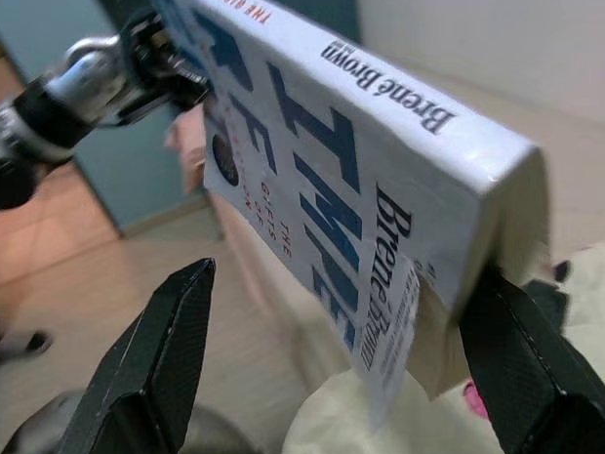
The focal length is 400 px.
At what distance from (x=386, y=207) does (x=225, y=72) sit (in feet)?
0.356

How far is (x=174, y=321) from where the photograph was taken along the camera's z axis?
3.14 inches

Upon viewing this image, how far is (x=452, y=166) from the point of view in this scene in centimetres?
7.2

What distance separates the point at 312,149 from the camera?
0.128 metres

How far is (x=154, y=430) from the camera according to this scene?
0.233 ft

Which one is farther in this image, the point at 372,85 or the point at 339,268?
the point at 339,268

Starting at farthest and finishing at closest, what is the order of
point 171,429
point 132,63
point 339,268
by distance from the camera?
point 132,63, point 339,268, point 171,429

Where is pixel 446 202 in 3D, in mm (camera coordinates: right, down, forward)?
(29, -5, 78)

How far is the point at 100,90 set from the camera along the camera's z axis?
0.323 meters

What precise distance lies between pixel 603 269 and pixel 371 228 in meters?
0.647

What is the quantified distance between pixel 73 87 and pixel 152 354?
0.325 metres

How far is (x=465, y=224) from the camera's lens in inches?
3.01

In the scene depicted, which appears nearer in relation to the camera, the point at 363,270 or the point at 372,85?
the point at 372,85

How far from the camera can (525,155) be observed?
0.069 m

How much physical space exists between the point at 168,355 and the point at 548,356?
0.069 m

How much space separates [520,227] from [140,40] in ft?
0.885

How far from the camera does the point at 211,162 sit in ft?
0.973

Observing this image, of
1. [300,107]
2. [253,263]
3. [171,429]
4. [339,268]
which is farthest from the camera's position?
[253,263]

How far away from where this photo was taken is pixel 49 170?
361 mm

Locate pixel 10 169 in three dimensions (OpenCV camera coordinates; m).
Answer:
(-0.253, -0.050, 0.337)

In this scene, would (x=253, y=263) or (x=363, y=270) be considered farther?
(x=253, y=263)

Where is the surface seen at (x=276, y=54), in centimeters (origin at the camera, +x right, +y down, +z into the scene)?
(-0.8, -5.1, 11.4)

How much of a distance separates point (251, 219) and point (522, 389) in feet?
0.686
